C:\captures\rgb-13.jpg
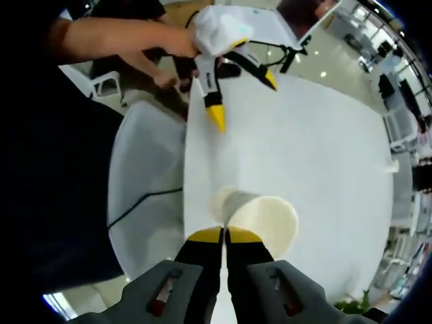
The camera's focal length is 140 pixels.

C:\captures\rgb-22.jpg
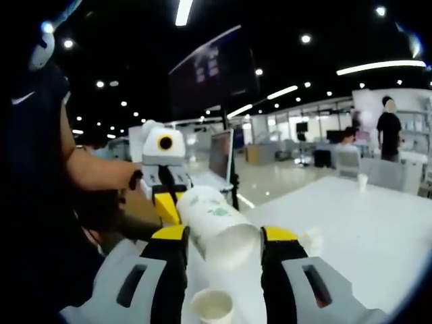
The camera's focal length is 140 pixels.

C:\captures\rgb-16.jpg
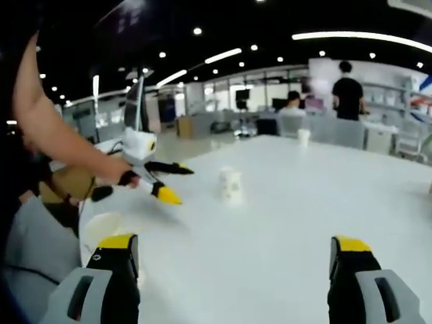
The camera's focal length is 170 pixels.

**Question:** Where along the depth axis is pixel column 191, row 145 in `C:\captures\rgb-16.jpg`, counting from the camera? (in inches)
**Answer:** Approximately 181.5 in

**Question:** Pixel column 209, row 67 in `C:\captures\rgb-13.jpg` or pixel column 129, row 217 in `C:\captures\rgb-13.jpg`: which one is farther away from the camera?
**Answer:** Pixel column 129, row 217 in `C:\captures\rgb-13.jpg`

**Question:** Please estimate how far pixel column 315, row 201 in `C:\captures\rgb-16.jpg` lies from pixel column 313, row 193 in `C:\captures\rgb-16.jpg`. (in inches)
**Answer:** Approximately 1.7 in

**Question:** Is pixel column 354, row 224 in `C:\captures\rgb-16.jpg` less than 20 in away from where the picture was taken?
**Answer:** Yes

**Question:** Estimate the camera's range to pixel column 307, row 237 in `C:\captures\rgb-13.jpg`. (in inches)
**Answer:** Approximately 13.4 in

